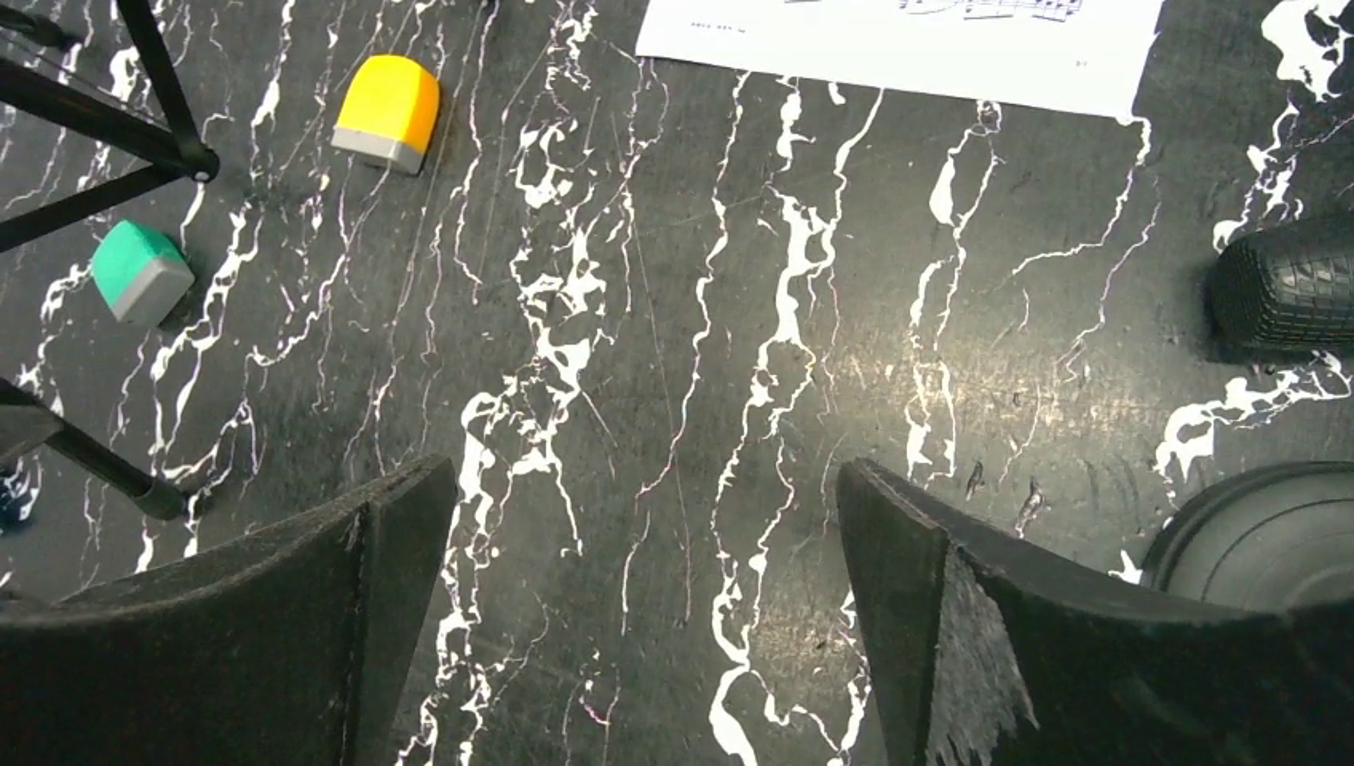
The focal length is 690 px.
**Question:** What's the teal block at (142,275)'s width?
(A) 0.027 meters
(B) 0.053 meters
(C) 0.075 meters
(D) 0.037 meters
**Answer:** B

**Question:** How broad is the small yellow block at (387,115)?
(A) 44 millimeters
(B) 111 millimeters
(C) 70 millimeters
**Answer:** A

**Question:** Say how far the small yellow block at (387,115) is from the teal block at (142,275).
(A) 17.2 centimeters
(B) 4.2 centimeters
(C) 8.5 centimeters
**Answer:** A

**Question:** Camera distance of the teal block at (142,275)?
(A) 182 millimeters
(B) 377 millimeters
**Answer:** B

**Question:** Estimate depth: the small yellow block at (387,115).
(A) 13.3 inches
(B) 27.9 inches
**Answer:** A

